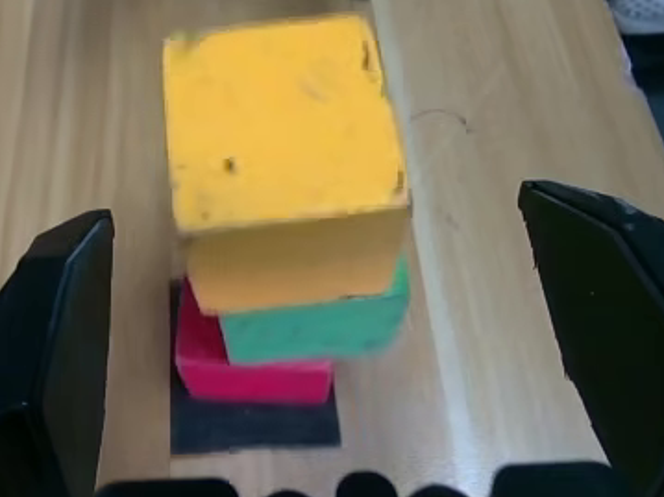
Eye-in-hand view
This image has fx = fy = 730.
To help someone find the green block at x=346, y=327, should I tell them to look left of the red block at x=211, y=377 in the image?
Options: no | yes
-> no
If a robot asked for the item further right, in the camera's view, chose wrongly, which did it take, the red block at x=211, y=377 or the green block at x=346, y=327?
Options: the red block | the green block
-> the red block
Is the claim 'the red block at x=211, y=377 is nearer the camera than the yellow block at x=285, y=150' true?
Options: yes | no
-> no
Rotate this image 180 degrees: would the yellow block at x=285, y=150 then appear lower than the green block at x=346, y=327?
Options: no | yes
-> yes
